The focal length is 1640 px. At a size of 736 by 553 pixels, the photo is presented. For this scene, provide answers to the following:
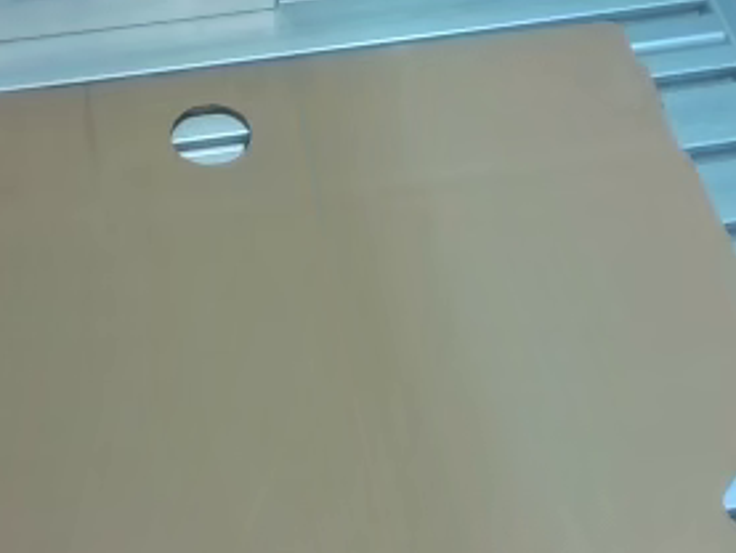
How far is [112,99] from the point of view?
25.56 inches

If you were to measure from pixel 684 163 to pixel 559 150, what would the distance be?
0.158 ft

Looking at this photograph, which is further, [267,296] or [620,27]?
[620,27]

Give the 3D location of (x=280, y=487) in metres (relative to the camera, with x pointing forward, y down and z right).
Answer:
(0.537, 0.070, -0.029)

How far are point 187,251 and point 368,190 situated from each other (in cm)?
7.5

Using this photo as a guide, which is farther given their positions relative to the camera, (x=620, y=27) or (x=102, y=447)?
(x=620, y=27)

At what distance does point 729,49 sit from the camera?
0.687 m

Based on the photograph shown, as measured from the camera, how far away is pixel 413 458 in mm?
548

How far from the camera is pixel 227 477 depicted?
539 millimetres

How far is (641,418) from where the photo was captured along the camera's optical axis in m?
0.564

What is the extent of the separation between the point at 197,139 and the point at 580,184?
0.486ft

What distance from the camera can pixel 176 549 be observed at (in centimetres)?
52.0

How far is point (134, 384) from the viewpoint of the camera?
561 millimetres

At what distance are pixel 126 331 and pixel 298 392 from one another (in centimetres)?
6.6

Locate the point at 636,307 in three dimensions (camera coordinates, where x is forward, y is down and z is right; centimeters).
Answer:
(59.5, 1.1, 9.6)

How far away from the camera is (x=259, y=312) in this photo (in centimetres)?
58.5

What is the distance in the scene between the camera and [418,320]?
0.586m

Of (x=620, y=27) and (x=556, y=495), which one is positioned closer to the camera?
(x=556, y=495)

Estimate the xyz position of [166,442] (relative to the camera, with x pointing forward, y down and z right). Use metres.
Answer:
(0.546, 0.056, -0.068)

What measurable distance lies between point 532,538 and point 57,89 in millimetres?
266

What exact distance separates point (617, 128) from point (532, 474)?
16.9 cm
